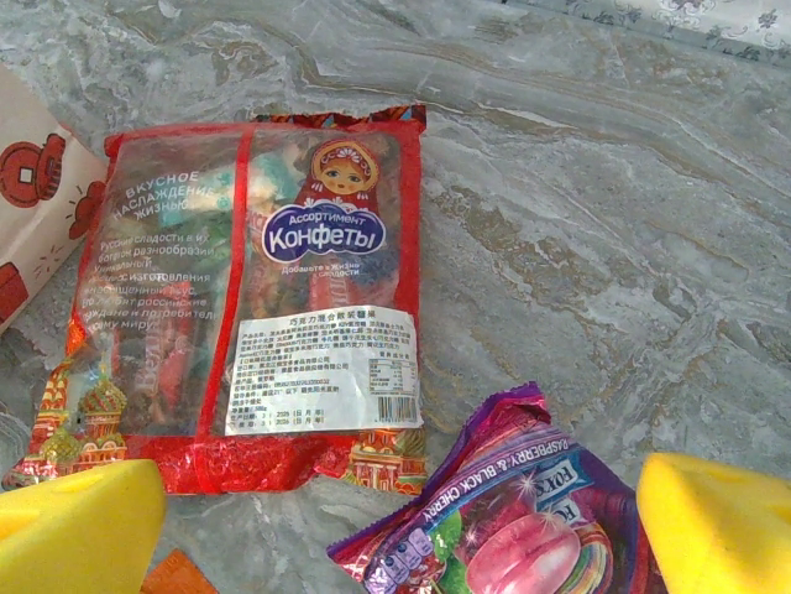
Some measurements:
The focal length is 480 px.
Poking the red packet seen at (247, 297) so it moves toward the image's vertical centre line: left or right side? left
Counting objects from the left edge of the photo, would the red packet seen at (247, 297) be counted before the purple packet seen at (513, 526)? yes
